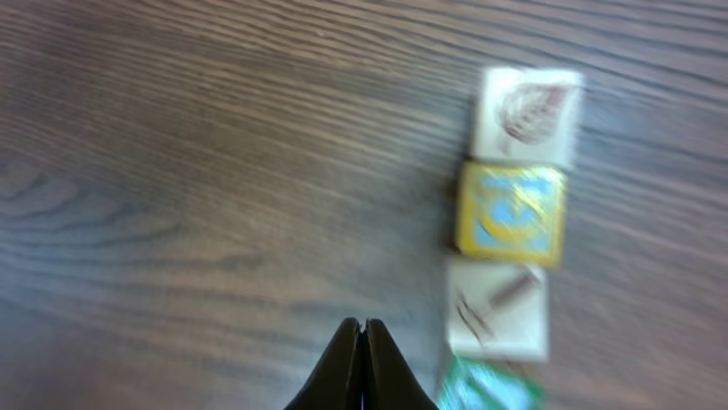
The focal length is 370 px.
What depth would a depth sensor at the camera report for point (212, 40)? Tell me briefly. Answer: Point (212, 40) sits about 177 millimetres away.
depth of point (123, 326)
Tell me briefly. Answer: That's 194 millimetres.
Estimate the camera's range to point (373, 236). Tell me briefly. Answer: Depth: 160 millimetres.
